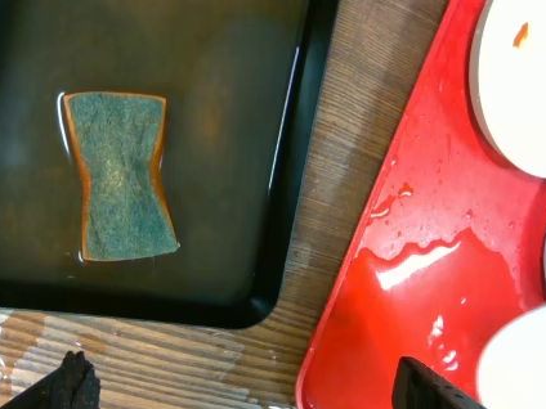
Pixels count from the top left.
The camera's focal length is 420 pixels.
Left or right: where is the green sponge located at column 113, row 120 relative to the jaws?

Left

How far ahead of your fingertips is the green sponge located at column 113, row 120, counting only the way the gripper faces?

15.6 centimetres

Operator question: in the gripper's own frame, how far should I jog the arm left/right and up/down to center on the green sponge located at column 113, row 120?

Left 7.0 centimetres; up 2.8 centimetres

